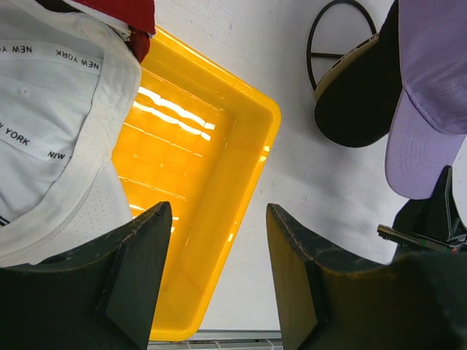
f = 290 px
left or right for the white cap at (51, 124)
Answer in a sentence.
Aligning the TCP with the white cap at (51, 124) requires a shift to the left.
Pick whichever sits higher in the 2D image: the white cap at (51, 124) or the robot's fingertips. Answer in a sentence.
The white cap at (51, 124) is higher in the 2D image.
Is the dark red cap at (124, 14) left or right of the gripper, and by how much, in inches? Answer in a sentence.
To be in line with the dark red cap at (124, 14), the fingertips should slide 1.8 inches left.
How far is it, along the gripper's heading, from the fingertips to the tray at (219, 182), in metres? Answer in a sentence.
The forward distance from the fingertips along the approach axis to the tray at (219, 182) is 0.112 metres.
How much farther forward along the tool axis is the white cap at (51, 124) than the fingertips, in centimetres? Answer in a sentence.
Ignoring sideways offset, the white cap at (51, 124) is ahead of the fingertips along the approach axis by 9.2 centimetres.
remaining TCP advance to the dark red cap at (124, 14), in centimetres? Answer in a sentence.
The forward offset of the dark red cap at (124, 14) from the gripper's fingertips along the gripper's pointing direction is 7.0 centimetres.
